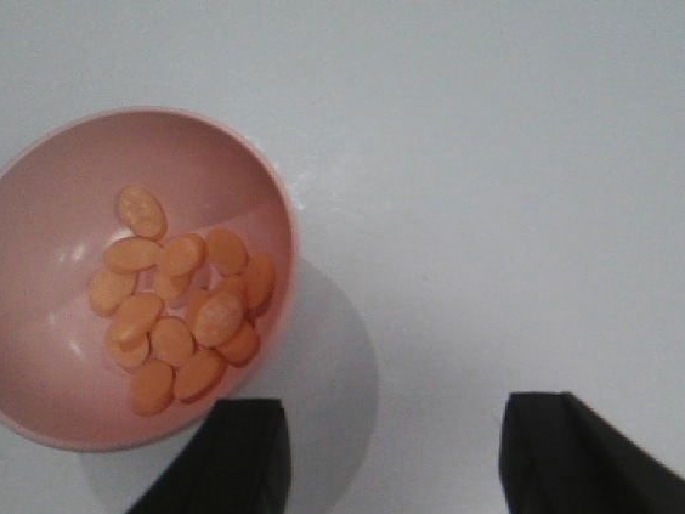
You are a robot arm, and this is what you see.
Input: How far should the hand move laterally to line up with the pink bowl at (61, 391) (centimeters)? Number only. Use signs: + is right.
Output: -13.3
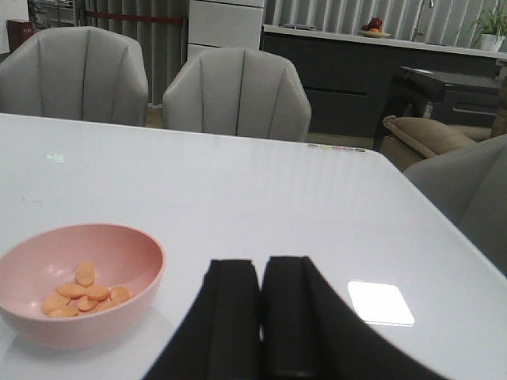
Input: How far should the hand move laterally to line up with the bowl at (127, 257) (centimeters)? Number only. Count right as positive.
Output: -12.9
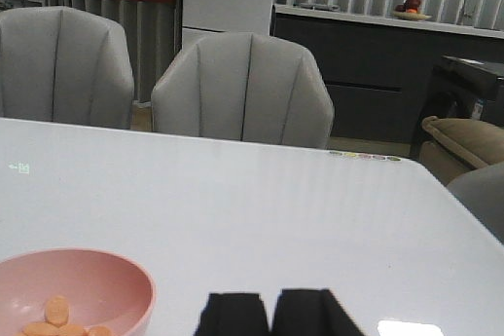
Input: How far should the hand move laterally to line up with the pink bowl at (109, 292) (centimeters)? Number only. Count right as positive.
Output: -12.7
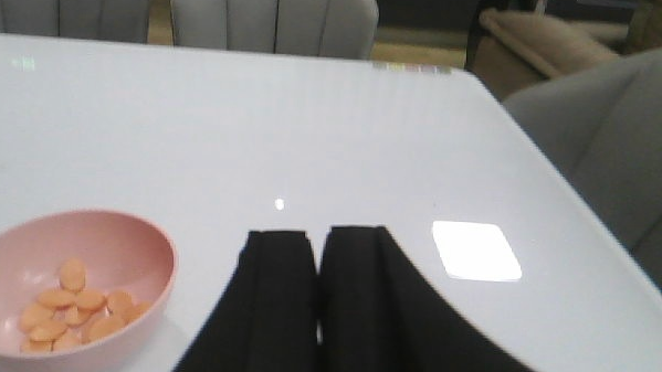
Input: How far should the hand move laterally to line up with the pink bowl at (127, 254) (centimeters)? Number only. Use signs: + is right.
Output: -14.0
